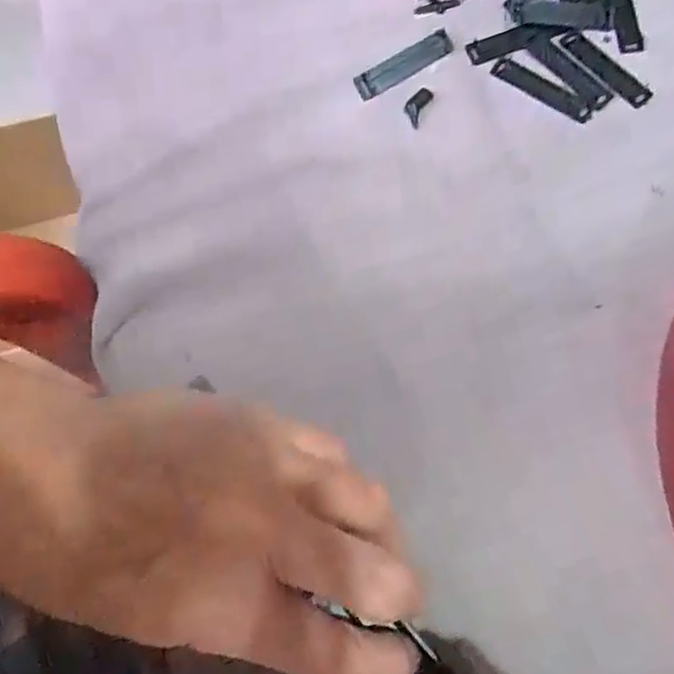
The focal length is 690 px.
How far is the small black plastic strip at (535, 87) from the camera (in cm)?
29.6
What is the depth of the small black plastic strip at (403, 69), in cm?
29.8
